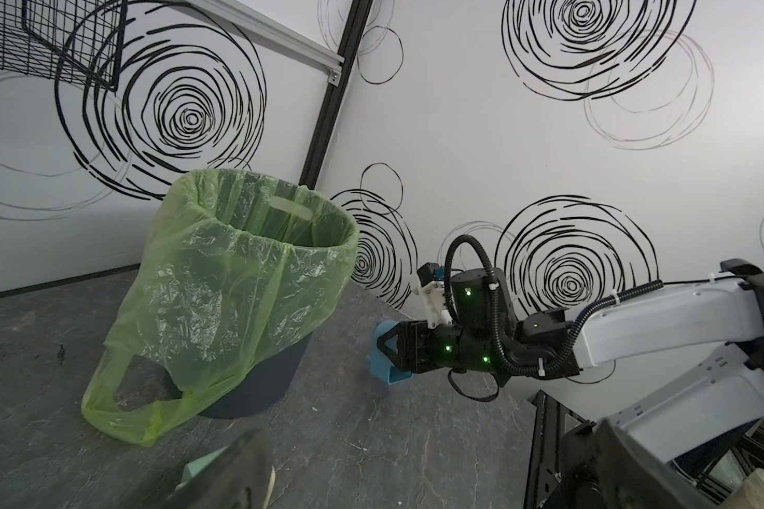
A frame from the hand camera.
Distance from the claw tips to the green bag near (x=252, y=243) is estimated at 12 inches.
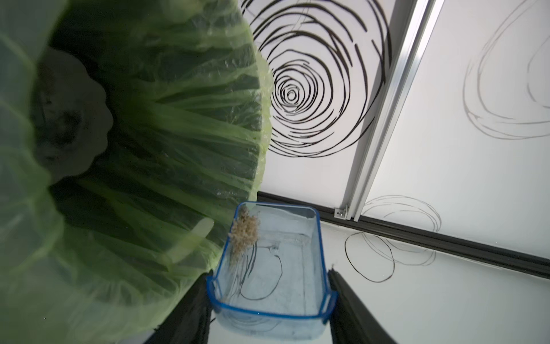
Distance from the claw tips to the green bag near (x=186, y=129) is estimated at 8 inches.
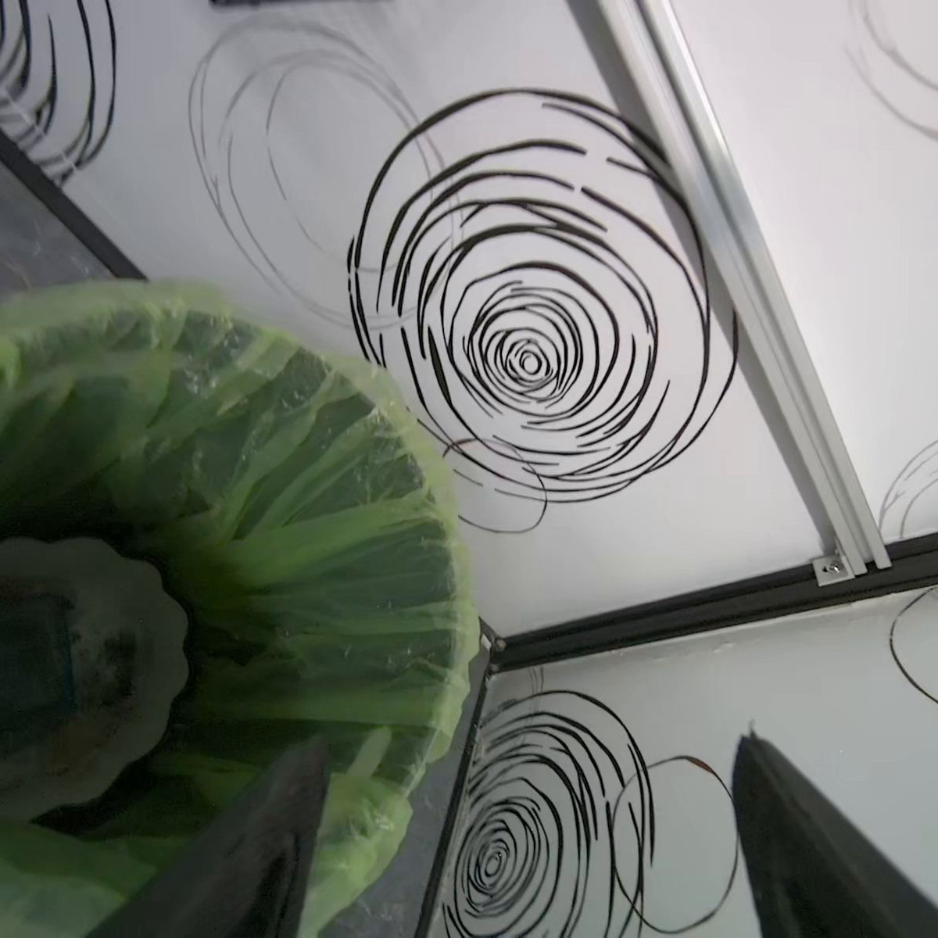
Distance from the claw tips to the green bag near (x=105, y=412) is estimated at 8 inches.
